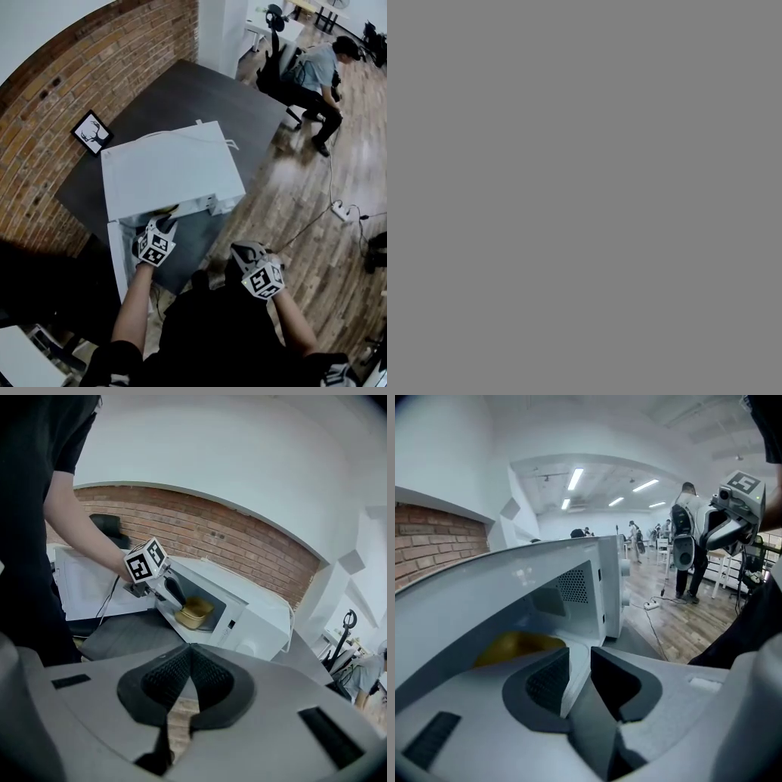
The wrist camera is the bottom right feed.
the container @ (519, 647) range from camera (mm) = 194
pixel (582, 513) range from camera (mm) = 4130
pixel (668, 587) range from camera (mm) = 2060
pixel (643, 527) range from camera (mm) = 4277
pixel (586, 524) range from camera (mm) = 4277
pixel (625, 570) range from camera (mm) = 233
